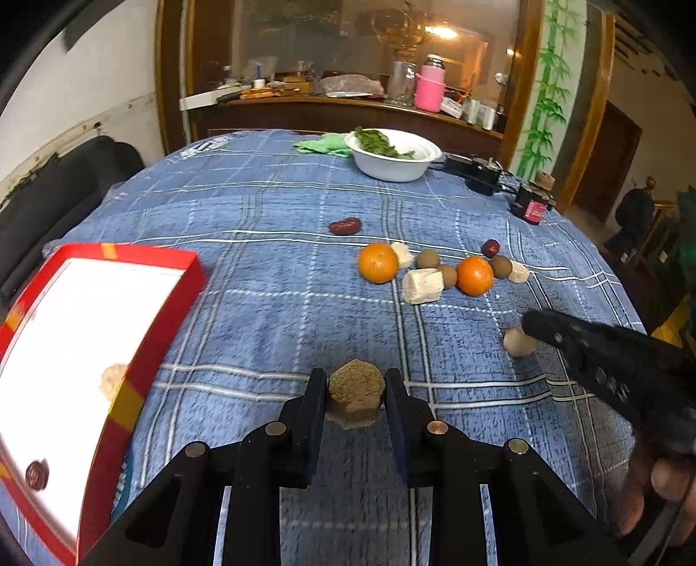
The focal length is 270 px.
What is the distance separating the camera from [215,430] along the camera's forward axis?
0.417ft

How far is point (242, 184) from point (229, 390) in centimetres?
30.3

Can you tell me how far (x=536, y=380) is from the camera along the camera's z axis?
6.42 inches

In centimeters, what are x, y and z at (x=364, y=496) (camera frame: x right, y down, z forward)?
(0.8, 9.6, 11.4)

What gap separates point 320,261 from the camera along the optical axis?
228 millimetres

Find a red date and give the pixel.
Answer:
(37, 474)

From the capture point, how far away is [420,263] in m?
0.223

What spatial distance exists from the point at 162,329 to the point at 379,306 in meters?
0.158

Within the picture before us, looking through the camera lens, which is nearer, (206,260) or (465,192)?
(206,260)

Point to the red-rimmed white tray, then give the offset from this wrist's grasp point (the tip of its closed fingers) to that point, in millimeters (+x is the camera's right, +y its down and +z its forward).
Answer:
[191,278], offset (-120, -58, 47)

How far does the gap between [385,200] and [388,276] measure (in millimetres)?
118

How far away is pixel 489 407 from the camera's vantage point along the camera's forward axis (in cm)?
15.0

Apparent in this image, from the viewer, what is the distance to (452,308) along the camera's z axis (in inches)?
8.12

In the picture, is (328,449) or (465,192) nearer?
(328,449)

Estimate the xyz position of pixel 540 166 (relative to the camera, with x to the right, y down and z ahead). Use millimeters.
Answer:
(668, -500, 657)

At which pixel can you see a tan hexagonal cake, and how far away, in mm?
(356, 389), 110 mm

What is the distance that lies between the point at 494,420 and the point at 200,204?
35.1 centimetres

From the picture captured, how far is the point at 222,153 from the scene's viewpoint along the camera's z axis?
41.9 centimetres

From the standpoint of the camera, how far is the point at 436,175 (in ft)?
1.358

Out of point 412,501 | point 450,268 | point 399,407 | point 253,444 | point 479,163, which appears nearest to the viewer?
point 253,444
